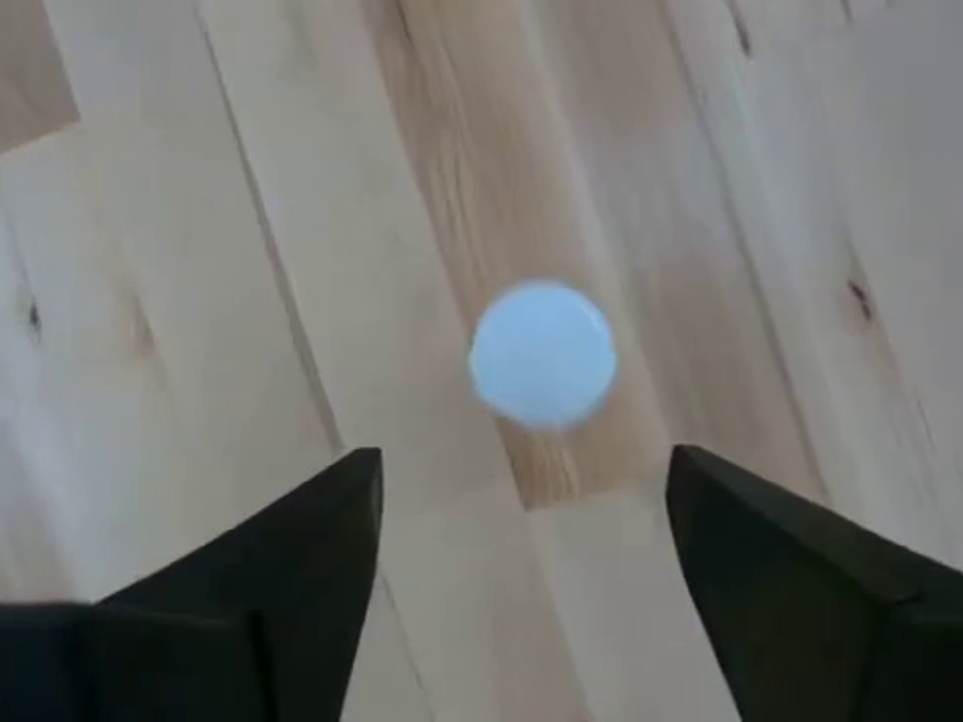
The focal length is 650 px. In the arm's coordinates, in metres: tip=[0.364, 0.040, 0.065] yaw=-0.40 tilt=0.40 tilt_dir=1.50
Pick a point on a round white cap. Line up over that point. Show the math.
Round white cap: pixel (542, 351)
Where the gripper would land: (542, 434)
Offset right in the picture ~ 0.001 m
Offset up in the picture ~ 0.021 m
Picture right, in the arm's axes = (cos(yaw), sin(yaw)) = (cos(-0.40), sin(-0.40)) = (0.921, -0.389)
Picture up, in the arm's axes = (-sin(yaw), cos(yaw)) = (0.389, 0.921)
Move = offset right * picture right + offset up * picture up = 0.001 * (0.921, -0.389) + 0.021 * (0.389, 0.921) = (0.009, 0.019) m
Target = tip + move = (0.364, 0.040) + (0.009, 0.019) = (0.373, 0.059) m
Length of the move = sqrt(0.009**2 + 0.019**2) = 0.021 m
Lined up to begin with (within 0.02 m)? 0.021 >= 0.02, so no
